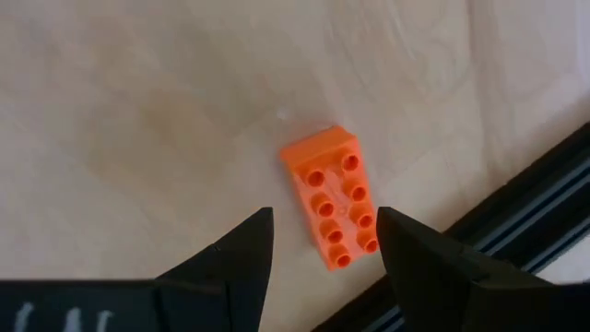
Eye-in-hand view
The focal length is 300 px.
Q1. Suppose the picture is shown in a mirror. Does the black frame rail at 516,249 then appear on the right?
A1. no

Q2. Looking from the camera, should the label 'the orange block at 334,207 is on the left of the black frame rail at 516,249' be rejected?
A2. no

Q3. Which would a lidar pulse from the camera bounce back from later: the black frame rail at 516,249 or the orange block at 334,207?
A3. the black frame rail

